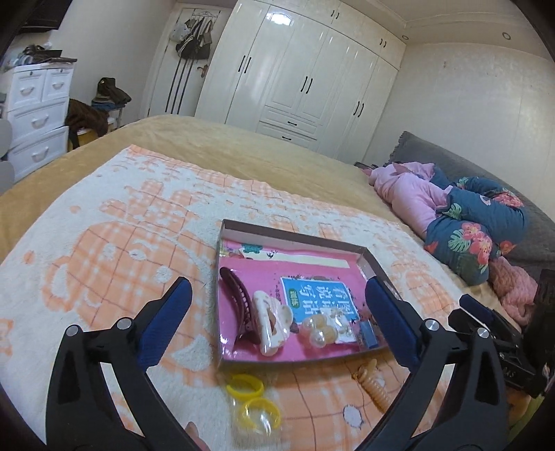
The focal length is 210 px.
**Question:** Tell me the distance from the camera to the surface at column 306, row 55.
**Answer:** 202.5 centimetres.

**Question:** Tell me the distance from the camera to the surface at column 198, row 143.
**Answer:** 81.6 centimetres.

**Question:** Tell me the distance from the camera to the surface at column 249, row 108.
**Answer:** 231.1 centimetres.

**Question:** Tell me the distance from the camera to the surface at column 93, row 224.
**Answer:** 23.9 centimetres.

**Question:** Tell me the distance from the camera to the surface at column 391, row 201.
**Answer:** 100.3 centimetres.

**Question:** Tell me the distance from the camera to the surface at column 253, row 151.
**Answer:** 98.0 centimetres.

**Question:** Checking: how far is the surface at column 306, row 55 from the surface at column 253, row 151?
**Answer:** About 204.6 centimetres, straight-line.

